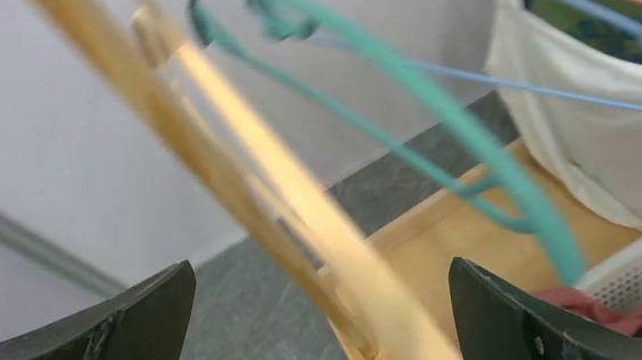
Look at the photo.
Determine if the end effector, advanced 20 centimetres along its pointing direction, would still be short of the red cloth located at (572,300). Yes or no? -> no
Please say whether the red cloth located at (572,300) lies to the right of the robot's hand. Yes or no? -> yes
